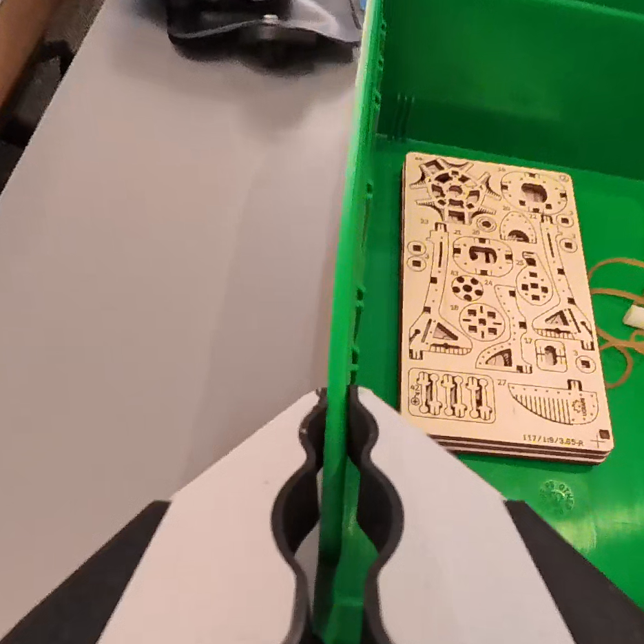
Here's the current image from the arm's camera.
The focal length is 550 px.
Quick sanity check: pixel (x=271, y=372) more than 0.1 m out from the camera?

Yes

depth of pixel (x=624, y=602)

0.069 m

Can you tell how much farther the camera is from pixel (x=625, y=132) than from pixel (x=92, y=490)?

0.122 m

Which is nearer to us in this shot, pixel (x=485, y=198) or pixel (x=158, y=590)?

Pixel (x=158, y=590)

